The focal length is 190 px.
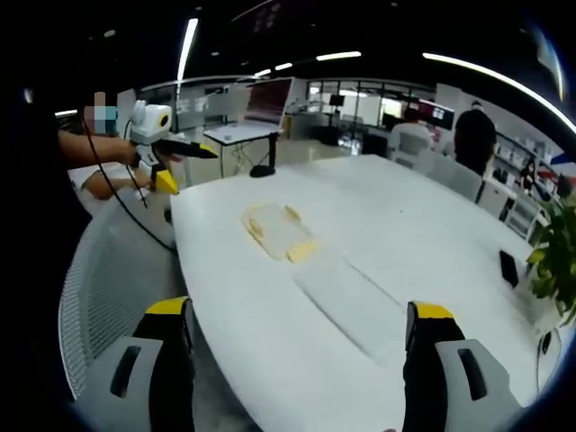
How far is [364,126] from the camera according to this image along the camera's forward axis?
460.8 centimetres

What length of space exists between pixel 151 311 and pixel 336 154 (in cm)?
427.4

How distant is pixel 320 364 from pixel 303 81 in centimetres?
658.5

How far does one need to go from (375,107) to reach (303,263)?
5774 millimetres

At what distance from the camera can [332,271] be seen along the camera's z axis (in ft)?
1.084

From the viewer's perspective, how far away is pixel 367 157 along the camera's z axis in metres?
1.077

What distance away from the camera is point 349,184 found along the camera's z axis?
0.675 meters

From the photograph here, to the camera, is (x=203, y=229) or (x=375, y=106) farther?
(x=375, y=106)

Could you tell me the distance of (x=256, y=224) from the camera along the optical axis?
38.2 cm

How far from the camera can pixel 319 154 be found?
384.0 cm

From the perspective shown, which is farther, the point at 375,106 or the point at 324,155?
the point at 375,106

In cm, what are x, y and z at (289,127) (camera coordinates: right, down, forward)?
(-16.9, -248.5, 473.5)

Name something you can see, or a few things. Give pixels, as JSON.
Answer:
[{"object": "outstretched bare forearm", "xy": [98, 147]}]

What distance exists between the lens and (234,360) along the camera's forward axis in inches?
7.41

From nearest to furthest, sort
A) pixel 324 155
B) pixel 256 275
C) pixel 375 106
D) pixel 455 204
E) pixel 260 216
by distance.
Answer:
pixel 256 275, pixel 260 216, pixel 455 204, pixel 324 155, pixel 375 106

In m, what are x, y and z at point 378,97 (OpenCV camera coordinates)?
(2.394, -3.523, 4.322)

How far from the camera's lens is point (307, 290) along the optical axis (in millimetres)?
295

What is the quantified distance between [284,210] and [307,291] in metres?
0.250
